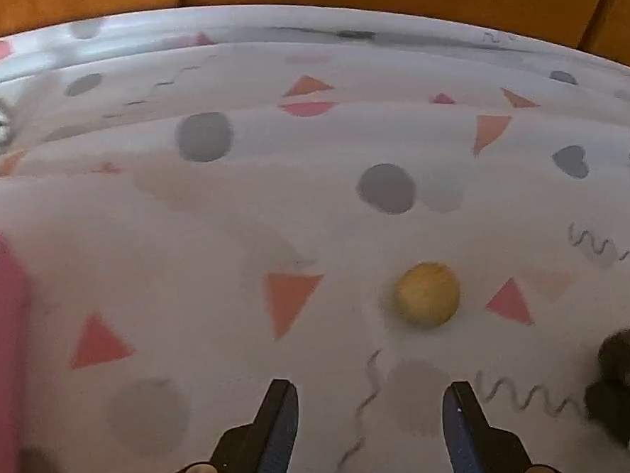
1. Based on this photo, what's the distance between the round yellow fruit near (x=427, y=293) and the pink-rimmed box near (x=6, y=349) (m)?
Around 0.169 m
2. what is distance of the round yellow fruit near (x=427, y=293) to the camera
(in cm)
Around 17.4 cm
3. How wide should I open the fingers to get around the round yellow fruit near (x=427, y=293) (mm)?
Around 27 mm
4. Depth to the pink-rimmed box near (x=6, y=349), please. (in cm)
Around 11.9 cm
